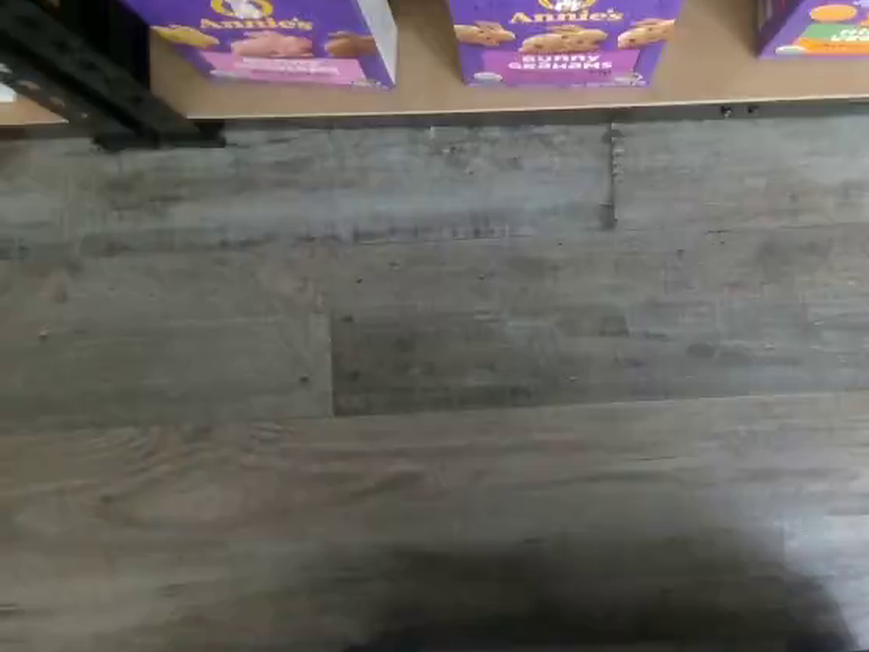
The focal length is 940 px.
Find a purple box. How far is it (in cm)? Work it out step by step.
Pixel: (521, 35)
Endpoints: (457, 37), (670, 37)
Size in pixels = 670 - 457 = 213 px
Actual size ≈ 13.5 cm
Distance from the camera = focal length · actual size / size in pixels = 940 · 13.5 / 213 = 59.6 cm
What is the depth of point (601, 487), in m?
0.776
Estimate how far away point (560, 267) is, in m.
0.779
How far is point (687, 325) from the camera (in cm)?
77.6
